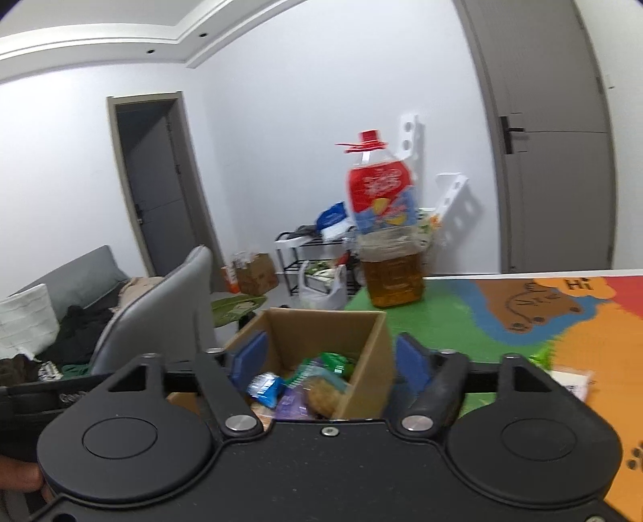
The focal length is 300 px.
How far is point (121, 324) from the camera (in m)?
0.328
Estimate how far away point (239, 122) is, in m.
2.242
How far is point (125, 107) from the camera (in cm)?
181.2
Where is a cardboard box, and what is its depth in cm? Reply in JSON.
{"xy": [257, 278], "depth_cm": 253.2}
